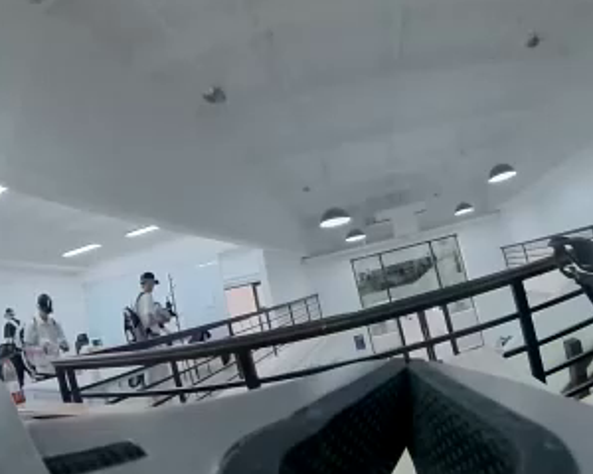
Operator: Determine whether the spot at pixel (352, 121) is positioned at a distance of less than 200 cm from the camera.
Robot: nope
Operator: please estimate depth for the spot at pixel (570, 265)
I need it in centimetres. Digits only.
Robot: 82
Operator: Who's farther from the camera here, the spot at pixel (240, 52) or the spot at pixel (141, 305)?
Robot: spot at pixel (141, 305)
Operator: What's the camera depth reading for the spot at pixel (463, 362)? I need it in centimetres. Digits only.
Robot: 98
